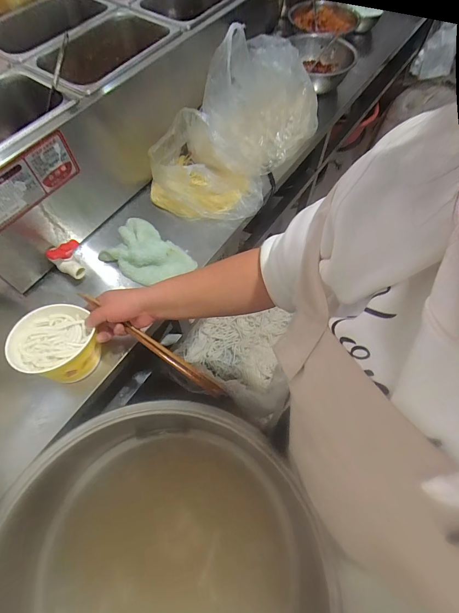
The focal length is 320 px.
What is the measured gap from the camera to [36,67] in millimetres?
569

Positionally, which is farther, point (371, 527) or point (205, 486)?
point (205, 486)

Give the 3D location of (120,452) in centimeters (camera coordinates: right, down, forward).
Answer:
(-20.9, 27.9, 61.6)

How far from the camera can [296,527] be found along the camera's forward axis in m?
0.564

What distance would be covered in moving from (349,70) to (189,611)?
3.982 feet

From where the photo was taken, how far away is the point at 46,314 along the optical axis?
1.720ft

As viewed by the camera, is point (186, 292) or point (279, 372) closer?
point (186, 292)

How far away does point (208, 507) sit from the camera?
23.45 inches

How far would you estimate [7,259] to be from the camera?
543 millimetres

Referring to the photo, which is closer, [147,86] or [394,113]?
[147,86]

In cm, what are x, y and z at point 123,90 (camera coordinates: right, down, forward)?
(-19.0, -38.7, 57.7)

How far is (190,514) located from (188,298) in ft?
1.372

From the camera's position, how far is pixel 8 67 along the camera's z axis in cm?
57.4

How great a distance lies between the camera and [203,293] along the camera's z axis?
0.451 metres

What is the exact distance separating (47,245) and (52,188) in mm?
111

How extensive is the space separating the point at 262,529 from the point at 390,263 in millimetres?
566

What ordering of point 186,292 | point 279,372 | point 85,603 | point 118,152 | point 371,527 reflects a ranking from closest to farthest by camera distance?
1. point 371,527
2. point 186,292
3. point 85,603
4. point 118,152
5. point 279,372

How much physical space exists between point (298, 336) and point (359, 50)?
908 millimetres

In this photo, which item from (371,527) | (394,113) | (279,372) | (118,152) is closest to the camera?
(371,527)

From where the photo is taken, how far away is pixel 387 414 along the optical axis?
0.206m

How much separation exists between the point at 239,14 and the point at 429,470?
84.0 cm

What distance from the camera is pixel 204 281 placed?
17.67 inches

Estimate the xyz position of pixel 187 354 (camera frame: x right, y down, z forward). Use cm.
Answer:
(-12.8, 14.5, 97.1)
